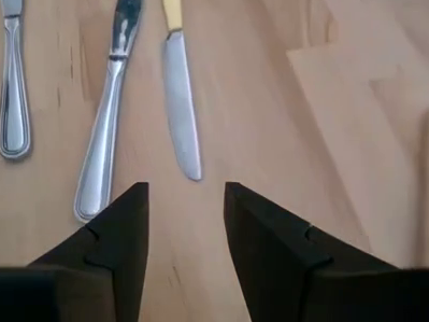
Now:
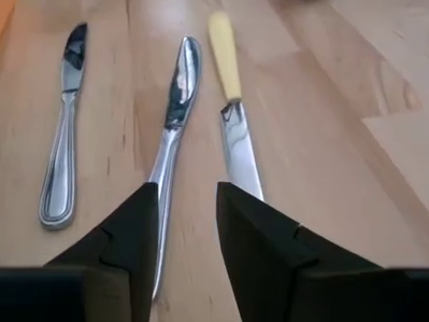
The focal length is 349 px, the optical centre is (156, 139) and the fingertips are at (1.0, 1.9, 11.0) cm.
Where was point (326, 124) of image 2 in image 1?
[255, 56]
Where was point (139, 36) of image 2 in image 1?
out of view
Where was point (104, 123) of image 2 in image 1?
[51, 52]
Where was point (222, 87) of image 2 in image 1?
[164, 14]
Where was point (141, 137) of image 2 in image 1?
[88, 66]
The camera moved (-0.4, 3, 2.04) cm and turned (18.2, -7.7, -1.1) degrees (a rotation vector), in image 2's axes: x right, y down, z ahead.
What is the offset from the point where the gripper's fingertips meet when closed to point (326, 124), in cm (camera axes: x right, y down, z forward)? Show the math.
In image 1: (255, 56)
Lens distortion: small
Without the rotation = (255, 56) rotated by (-18.2, 7.7, 1.1) degrees = (306, 170)
Shift in y = 170 - 124 = 46 px
Pixels from centre = 170 - 139 = 31 px
Depth = (focal length * move down - pixels from centre * move ahead) / shift = (349 * 3 - 31 * 2.04) / 46 = (1047 - 63.24) / 46 = 983.76 / 46 = 21.4 cm
Right of the camera = (x - centre x) * depth / focal length = (326 - 156) * 21.4 / 349 = 10.4 cm
Down from the camera = (y - centre y) * depth / focal length = (124 - 139) * 21.4 / 349 = -0.9 cm
Offset = (right, down, depth) - fingertips = (10.4, -0.9, 21.4) - (1.0, 1.9, 11.0) = (9.4, -2.8, 10.4) cm
Between the fingers? no
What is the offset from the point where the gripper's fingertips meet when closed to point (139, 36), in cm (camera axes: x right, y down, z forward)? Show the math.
In image 1: out of view, so can't triangulate
Estimated depth: about 30.7 cm
Right of the camera = (x - centre x) * depth / focal length = (139 - 156) * 30.7 / 349 = -1.5 cm
Down from the camera = (y - centre y) * depth / focal length = (36 - 139) * 30.7 / 349 = -9.1 cm
Offset = (right, down, depth) - fingertips = (-1.5, -9.1, 30.7) - (1.0, 1.9, 11.0) = (-2.5, -11.0, 19.7) cm
Between the fingers? no
